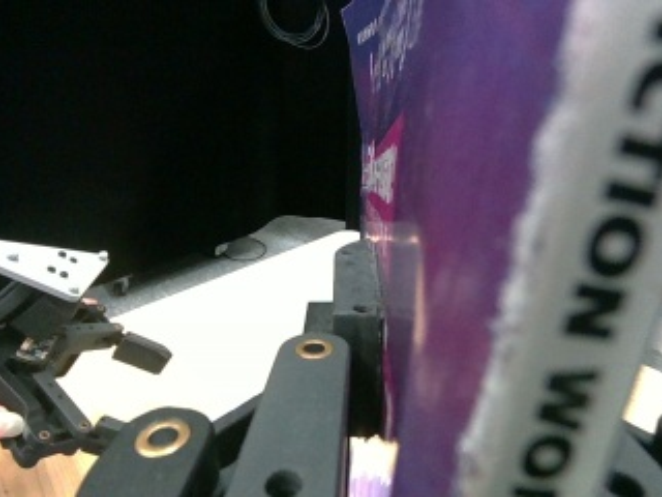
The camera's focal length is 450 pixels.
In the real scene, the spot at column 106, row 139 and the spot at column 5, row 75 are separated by 0.26 m, point to point.
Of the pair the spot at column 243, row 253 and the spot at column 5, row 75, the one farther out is the spot at column 243, row 253.
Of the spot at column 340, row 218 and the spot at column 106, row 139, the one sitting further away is the spot at column 340, row 218.
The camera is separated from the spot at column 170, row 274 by 1.80 m.
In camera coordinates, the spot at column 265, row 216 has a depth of 1.82 m.
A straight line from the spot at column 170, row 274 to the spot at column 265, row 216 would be 0.44 m long.
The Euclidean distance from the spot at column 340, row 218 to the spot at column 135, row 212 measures 0.78 m.
